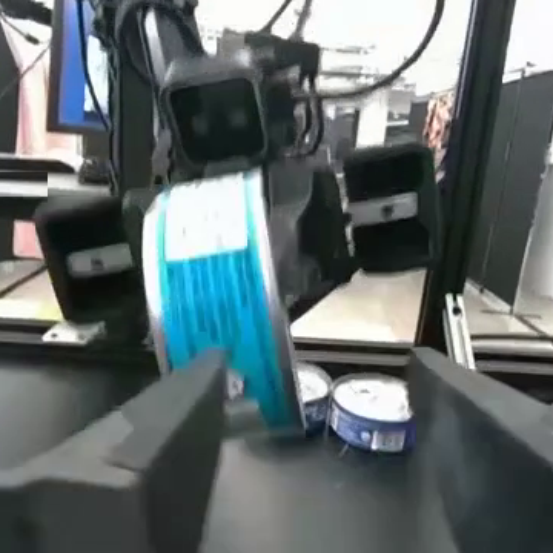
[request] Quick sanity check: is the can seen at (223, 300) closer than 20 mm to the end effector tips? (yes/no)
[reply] no
